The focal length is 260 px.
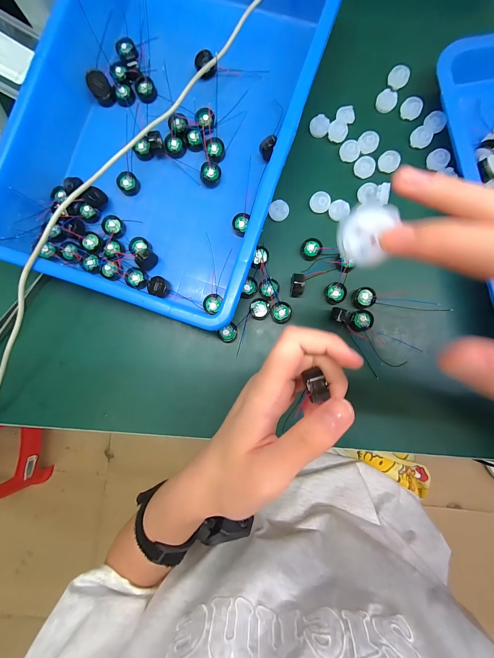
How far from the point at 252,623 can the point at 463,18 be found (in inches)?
28.54

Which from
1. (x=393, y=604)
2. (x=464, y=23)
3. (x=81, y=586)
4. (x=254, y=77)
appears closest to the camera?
(x=393, y=604)

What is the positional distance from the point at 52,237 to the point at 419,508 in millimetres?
589

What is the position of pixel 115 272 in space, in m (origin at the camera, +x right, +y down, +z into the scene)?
(-0.138, -0.059, 0.271)

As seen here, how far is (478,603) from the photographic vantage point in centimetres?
102.8

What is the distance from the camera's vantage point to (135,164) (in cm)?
28.0

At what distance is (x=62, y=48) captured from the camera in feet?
0.808

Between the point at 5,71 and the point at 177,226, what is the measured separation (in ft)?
0.704

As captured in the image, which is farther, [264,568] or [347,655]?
[264,568]

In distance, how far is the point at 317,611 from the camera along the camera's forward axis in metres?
0.209

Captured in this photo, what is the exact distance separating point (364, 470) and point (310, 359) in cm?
32.1

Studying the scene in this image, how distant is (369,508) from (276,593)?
187 millimetres

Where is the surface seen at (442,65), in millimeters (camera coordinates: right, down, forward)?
(194, -262, 258)

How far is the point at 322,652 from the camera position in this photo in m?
0.180

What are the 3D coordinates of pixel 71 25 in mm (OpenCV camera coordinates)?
(-166, -286, 245)

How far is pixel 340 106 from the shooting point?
284 millimetres

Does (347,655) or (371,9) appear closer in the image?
(347,655)

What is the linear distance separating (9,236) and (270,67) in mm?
317

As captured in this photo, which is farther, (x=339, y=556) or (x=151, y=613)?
(x=339, y=556)

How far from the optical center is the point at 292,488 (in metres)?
0.352

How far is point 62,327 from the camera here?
0.941 feet

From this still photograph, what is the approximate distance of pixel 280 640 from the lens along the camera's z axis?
0.193 m

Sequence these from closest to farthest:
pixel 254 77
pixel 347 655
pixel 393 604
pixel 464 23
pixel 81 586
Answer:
1. pixel 347 655
2. pixel 393 604
3. pixel 81 586
4. pixel 254 77
5. pixel 464 23
